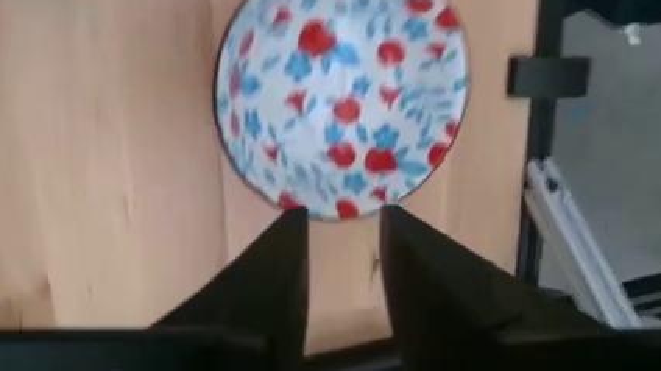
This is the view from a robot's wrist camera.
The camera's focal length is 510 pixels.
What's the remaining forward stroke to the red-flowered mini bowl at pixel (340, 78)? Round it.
Roughly 0.15 m ahead of the tips.
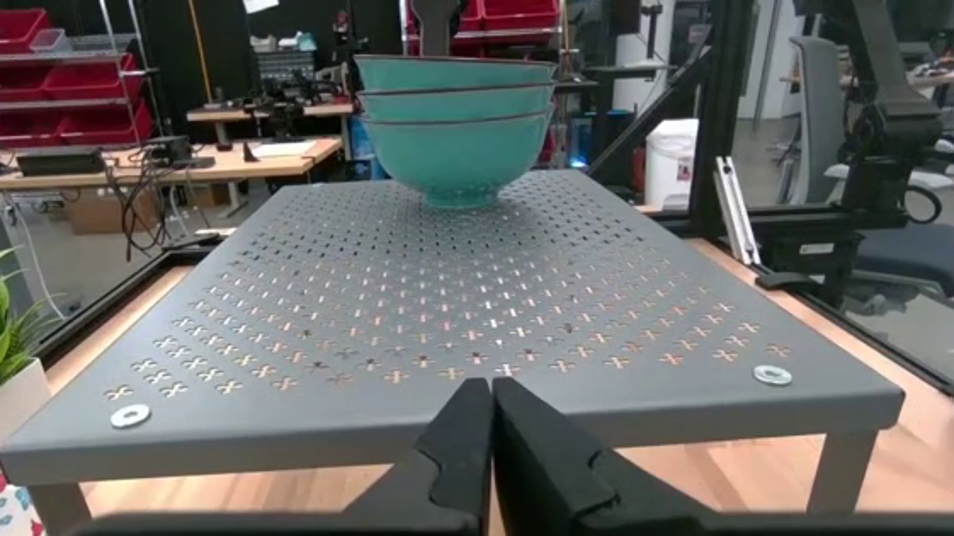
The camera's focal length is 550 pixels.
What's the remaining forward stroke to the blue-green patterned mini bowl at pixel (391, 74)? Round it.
Roughly 0.22 m ahead of the tips.
